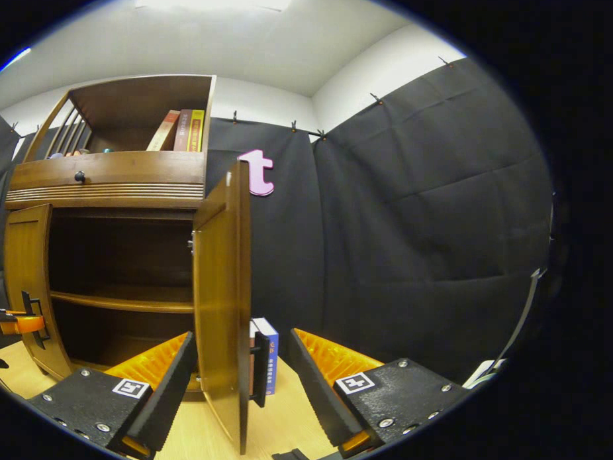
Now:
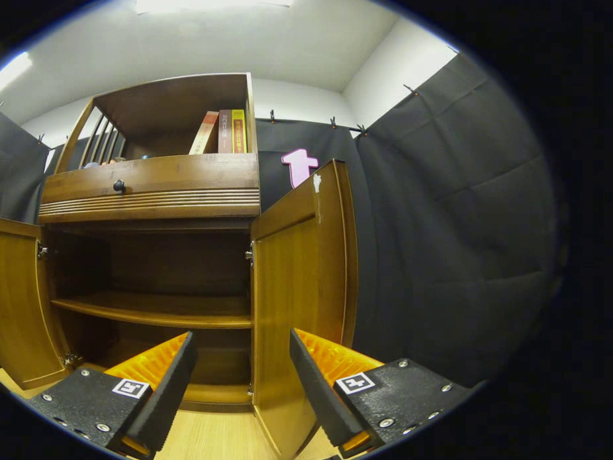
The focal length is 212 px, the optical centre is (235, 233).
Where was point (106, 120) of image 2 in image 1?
[76, 112]
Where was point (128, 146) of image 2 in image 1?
[93, 139]
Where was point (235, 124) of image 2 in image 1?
[194, 123]
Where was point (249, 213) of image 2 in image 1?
[192, 205]
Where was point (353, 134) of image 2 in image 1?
[312, 138]
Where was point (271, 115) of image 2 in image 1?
[234, 115]
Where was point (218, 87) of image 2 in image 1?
[184, 87]
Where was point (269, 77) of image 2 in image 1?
[243, 79]
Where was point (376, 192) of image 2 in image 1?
[327, 194]
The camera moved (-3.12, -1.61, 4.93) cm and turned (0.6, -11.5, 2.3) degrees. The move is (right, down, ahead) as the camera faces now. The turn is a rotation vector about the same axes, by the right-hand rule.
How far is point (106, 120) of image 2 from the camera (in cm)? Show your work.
Same point in image 1: (76, 112)
Lens distortion: too large to triangulate
Depth ~ 70.3 cm
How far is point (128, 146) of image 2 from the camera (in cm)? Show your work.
Same point in image 1: (93, 139)
Lens distortion: too large to triangulate
Depth ~ 87.7 cm
